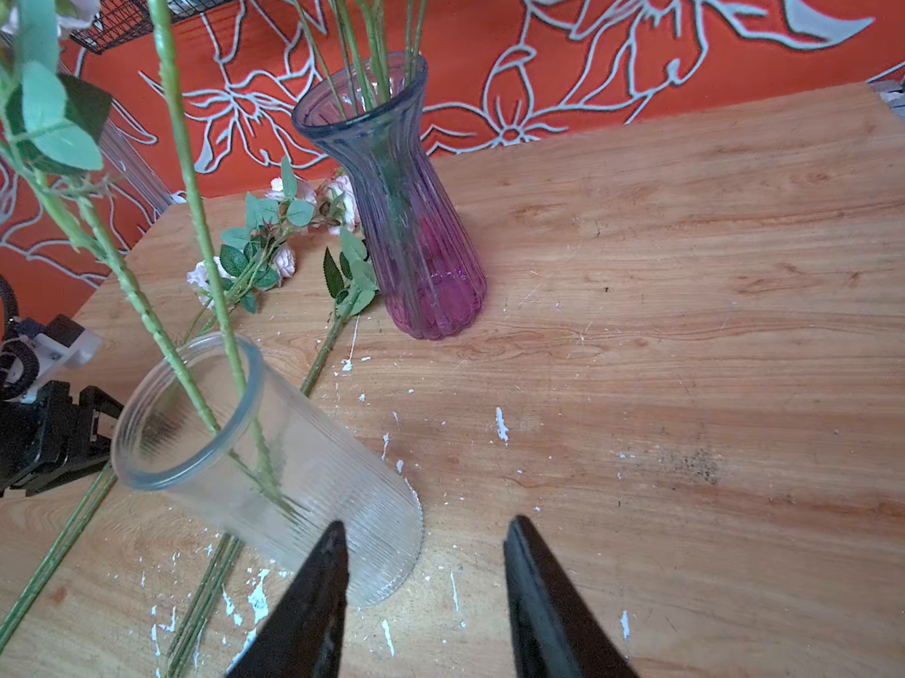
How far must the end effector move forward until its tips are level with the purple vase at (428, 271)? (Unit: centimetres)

26.5 cm.

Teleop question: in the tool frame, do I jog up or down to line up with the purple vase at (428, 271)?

Down.

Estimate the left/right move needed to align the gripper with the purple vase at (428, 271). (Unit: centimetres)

0.3 cm to the right.

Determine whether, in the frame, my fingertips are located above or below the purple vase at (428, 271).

Below.

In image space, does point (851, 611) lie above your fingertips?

No.

